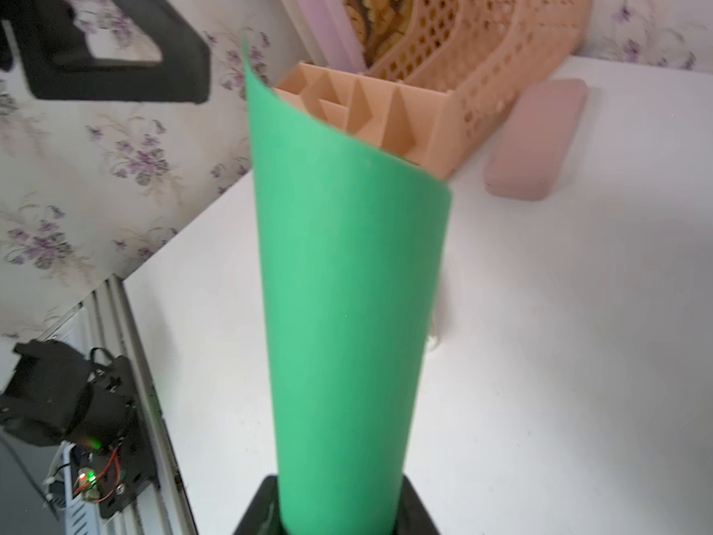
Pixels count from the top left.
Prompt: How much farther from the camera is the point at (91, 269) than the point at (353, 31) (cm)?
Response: 10.5

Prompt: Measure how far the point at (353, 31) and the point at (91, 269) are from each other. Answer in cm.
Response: 58.1

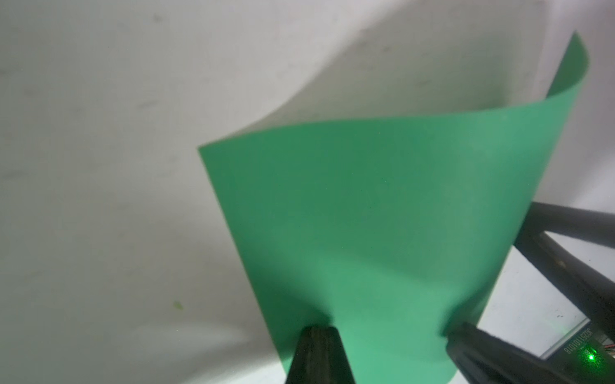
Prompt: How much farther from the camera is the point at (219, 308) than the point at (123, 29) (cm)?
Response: 3.2

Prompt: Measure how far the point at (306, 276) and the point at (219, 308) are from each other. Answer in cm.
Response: 2.5

